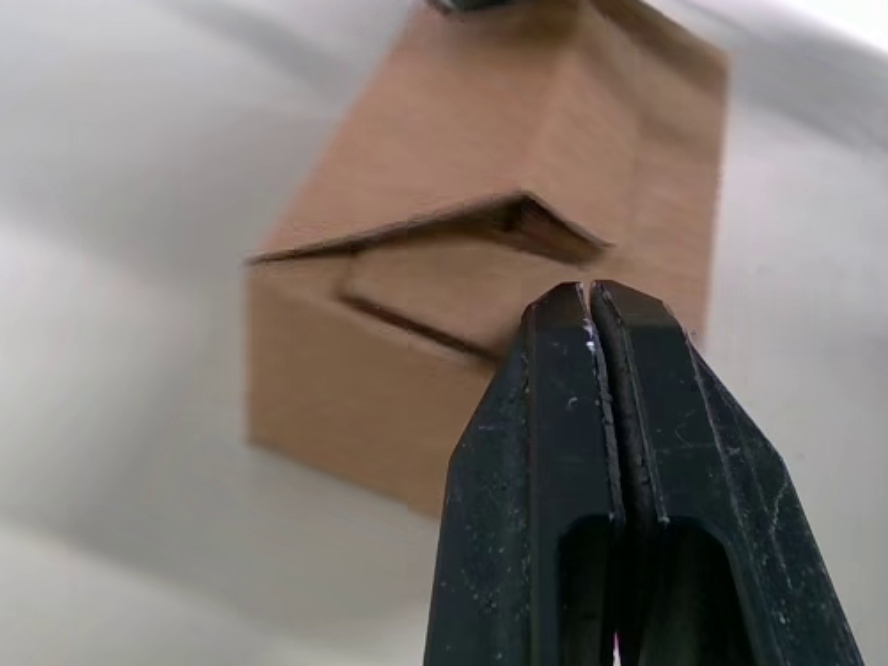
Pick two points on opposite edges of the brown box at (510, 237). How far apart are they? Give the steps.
Physical size ≈ 11.4 cm
Opposite edges: (353, 478), (657, 15)
Size in pixels = √((657 - 353)² + (478 - 15)²) = 554 px
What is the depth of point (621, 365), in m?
0.070
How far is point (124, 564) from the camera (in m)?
0.110
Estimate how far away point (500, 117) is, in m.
0.113
